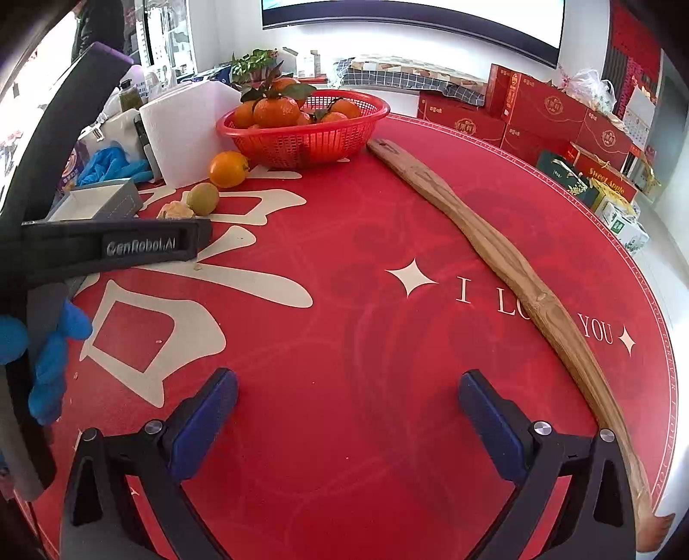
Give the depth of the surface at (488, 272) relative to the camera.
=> 15.2cm
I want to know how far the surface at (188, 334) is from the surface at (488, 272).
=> 18.3cm
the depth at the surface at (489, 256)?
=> 15.1cm
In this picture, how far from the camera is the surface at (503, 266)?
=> 14.5cm
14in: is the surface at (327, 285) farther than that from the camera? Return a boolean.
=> false
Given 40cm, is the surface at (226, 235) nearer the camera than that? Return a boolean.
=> true
